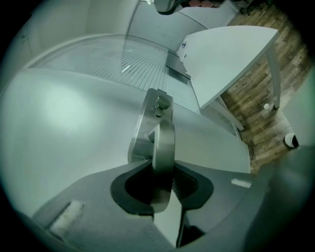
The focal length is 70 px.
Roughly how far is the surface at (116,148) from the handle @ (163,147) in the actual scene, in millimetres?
Around 150 millimetres, point to point.

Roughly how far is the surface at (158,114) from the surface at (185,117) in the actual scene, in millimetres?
Around 239 millimetres, point to point.

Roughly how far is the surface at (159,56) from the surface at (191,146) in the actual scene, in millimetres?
Around 1051 millimetres, point to point.

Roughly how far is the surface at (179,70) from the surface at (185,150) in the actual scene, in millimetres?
Around 607 millimetres, point to point.

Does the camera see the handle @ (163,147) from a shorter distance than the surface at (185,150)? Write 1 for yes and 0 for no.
1

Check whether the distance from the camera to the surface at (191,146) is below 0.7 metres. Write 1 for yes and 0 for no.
1

